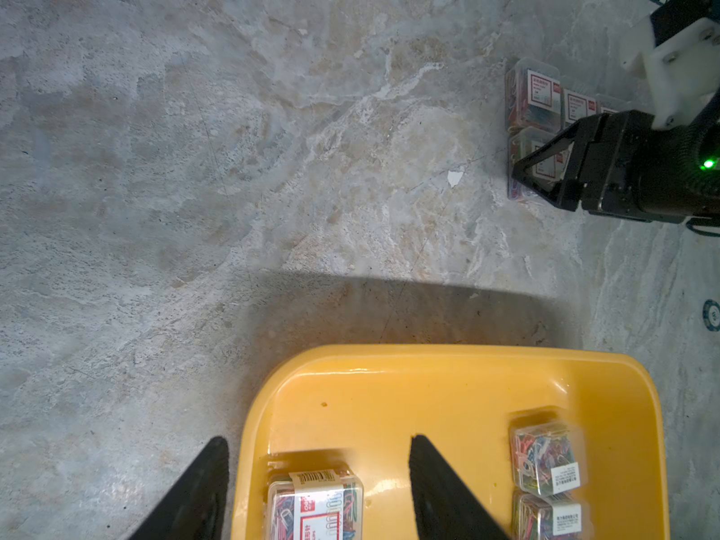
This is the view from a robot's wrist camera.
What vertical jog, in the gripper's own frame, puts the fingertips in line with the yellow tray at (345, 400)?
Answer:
down 4.2 inches
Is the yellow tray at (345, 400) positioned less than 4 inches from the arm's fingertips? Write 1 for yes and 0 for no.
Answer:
0
